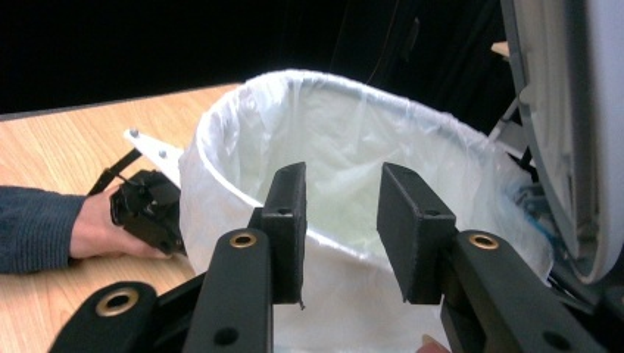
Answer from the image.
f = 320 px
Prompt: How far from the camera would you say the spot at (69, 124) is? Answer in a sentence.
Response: It's about 52.1 cm away.

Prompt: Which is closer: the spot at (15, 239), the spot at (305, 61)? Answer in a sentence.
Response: The spot at (15, 239) is closest.

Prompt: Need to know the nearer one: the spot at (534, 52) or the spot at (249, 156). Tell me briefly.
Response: The spot at (534, 52), I think.

